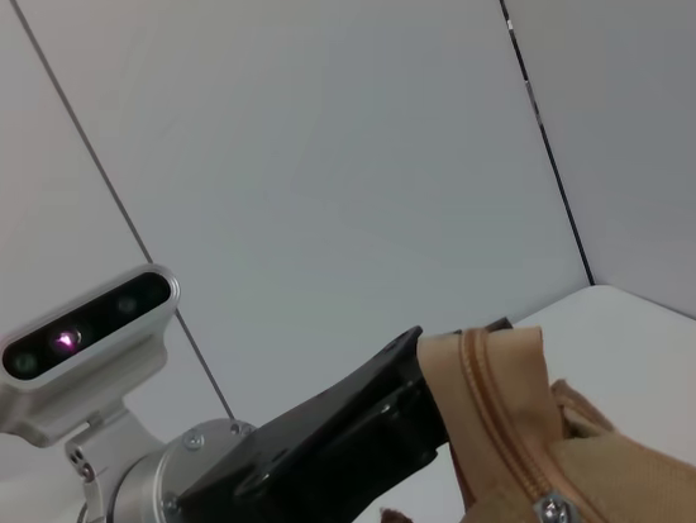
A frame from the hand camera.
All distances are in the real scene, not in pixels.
Please compute the straight-line distance between the spot at pixel (352,32) and the spot at pixel (625,14). Answer in a sentence.
Answer: The direct distance between the spot at pixel (352,32) and the spot at pixel (625,14) works out to 23.9 cm.
Which of the spot at pixel (254,198) and the spot at pixel (625,14) is at the front, depth-wise? Answer in a sentence.
Answer: Between the spot at pixel (254,198) and the spot at pixel (625,14), the lens is nearest to the spot at pixel (625,14).
nearer the camera? the spot at pixel (462,195) or the spot at pixel (110,88)
Answer in a sentence.
Answer: Between the spot at pixel (462,195) and the spot at pixel (110,88), the one closer to the camera is the spot at pixel (110,88).
Does the spot at pixel (352,32) or the spot at pixel (432,516) sit farther from the camera? Answer in a sentence.
Answer: Of the spot at pixel (352,32) and the spot at pixel (432,516), the one with the larger depth is the spot at pixel (352,32).
Need depth of the spot at pixel (499,88) from the camera. Answer in a sentence.
Answer: The spot at pixel (499,88) lies at roughly 75.9 cm from the camera.
I'm wondering how far the spot at pixel (254,198) is from the spot at pixel (499,88). Answer in a sentence.
Answer: Taking depth into account, the spot at pixel (499,88) and the spot at pixel (254,198) are 26.6 cm apart.
What distance is there between the spot at pixel (110,88) and the spot at pixel (462,195)? Answer in a sentence.
Answer: Between the spot at pixel (110,88) and the spot at pixel (462,195), the distance is 34.8 cm.
